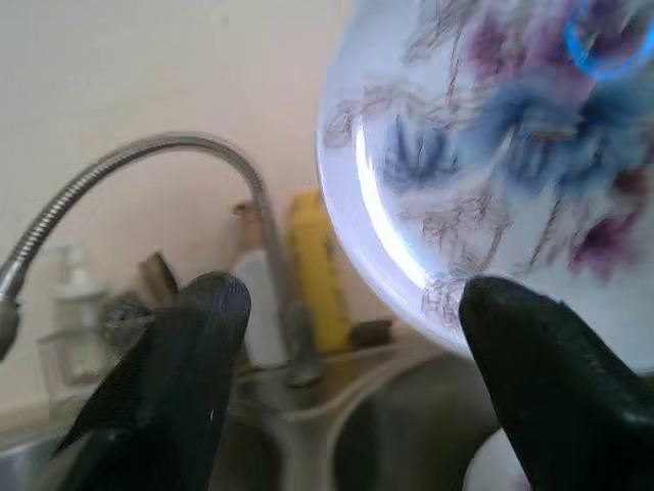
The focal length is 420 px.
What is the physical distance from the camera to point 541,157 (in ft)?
0.586

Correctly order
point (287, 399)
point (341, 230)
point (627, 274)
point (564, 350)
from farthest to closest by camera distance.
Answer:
point (287, 399) → point (341, 230) → point (627, 274) → point (564, 350)

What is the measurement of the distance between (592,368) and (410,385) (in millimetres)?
358

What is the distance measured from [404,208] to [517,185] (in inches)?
2.03

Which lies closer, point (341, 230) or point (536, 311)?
point (536, 311)

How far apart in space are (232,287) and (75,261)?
465 millimetres

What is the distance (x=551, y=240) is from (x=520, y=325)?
0.393 ft

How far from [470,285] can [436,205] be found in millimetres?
107

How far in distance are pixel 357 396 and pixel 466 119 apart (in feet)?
0.853

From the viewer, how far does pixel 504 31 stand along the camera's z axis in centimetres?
17.7

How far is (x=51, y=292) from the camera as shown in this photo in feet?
1.678

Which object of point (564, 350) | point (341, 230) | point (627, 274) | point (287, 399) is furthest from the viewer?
point (287, 399)

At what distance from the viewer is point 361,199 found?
0.660ft

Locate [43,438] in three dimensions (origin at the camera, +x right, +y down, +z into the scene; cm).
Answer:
(-28.5, 19.0, 41.5)

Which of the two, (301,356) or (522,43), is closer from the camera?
(522,43)

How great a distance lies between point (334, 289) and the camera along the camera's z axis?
19.50 inches

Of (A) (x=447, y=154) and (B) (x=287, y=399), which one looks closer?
(A) (x=447, y=154)

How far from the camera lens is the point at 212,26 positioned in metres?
0.540

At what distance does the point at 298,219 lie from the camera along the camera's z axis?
0.494m

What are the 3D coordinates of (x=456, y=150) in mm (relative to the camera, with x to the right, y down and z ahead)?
(60, -46, 198)

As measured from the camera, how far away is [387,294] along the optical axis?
0.606 ft

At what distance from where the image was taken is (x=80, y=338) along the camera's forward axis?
471mm

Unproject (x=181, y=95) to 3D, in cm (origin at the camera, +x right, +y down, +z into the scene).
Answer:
(-19.0, -19.3, 53.2)
